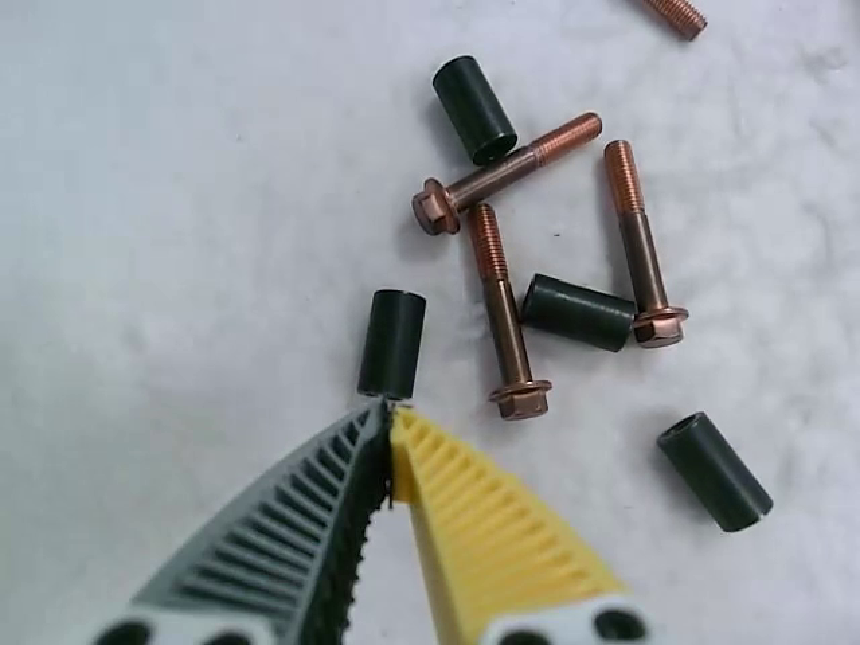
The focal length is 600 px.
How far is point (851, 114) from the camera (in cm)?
22.3
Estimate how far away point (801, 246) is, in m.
0.213
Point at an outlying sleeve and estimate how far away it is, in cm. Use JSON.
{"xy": [715, 470], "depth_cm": 18.6}
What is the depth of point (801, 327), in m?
0.207
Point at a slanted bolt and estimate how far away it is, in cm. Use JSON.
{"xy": [504, 161], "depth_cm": 21.1}
